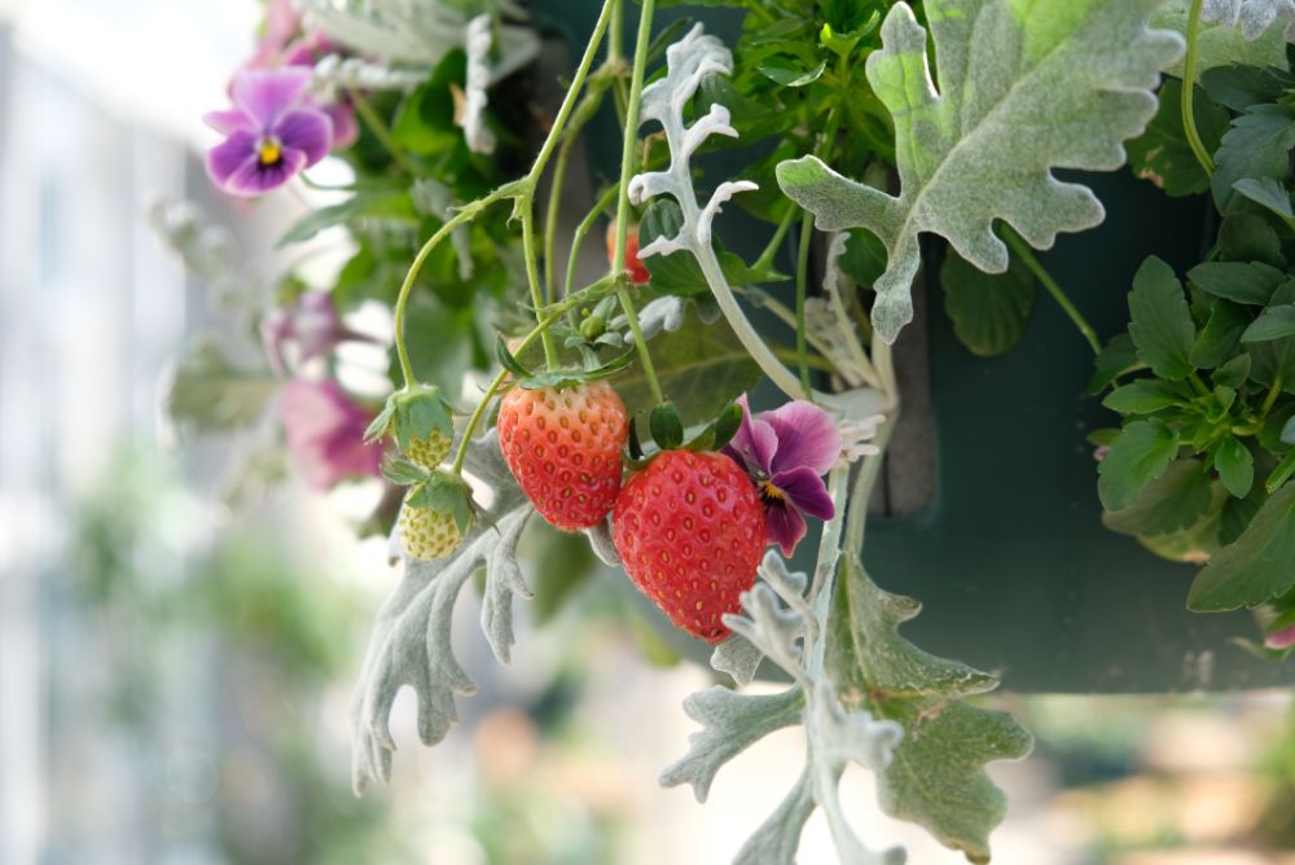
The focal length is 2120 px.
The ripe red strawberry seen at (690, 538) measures 3.0 cm across.
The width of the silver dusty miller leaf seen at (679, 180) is 2.4 cm.
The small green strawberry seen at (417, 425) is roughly 1.5 cm across.
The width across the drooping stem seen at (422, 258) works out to 0.2 cm.
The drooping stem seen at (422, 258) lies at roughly 42.8 cm from the camera.
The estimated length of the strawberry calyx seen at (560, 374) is 2.6 cm.
